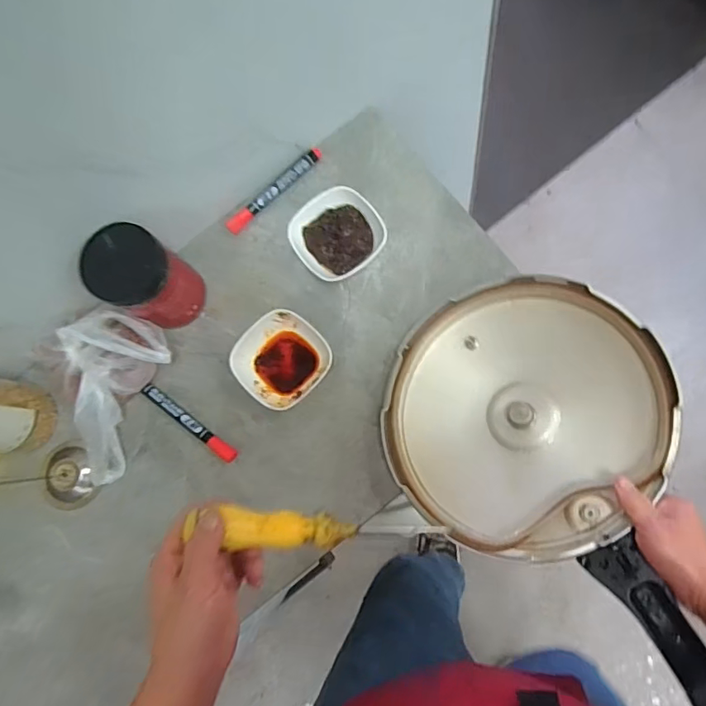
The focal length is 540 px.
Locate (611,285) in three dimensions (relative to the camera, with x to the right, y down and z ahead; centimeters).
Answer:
(66.5, -17.1, 133.7)

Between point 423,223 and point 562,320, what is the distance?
20.3 centimetres

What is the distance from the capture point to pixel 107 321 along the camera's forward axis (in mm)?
614

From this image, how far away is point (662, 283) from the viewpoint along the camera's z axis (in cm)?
130.9

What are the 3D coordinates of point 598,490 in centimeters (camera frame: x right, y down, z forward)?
(23.7, 13.2, 49.2)

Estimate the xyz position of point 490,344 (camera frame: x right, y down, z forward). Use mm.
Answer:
(155, -9, 587)

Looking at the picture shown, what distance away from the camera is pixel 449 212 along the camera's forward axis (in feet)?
2.12

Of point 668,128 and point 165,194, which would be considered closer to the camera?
point 165,194

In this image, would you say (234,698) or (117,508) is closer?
(117,508)

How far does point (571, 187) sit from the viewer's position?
4.563 feet

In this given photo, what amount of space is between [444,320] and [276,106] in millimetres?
358

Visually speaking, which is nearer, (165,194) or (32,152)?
(32,152)

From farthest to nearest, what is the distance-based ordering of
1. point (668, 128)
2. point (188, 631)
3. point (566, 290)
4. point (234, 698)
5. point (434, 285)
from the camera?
point (668, 128)
point (234, 698)
point (434, 285)
point (566, 290)
point (188, 631)

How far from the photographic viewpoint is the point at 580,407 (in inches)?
21.04

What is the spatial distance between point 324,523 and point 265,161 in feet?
1.65

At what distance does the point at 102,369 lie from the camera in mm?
603

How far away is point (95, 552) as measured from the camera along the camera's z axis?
0.62m

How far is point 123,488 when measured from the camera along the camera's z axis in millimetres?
636

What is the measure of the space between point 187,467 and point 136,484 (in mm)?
62

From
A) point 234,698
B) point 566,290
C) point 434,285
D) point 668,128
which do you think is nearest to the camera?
point 566,290

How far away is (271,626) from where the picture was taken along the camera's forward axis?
127.2 cm

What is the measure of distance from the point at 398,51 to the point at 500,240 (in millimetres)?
698

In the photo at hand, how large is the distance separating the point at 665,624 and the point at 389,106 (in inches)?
28.01
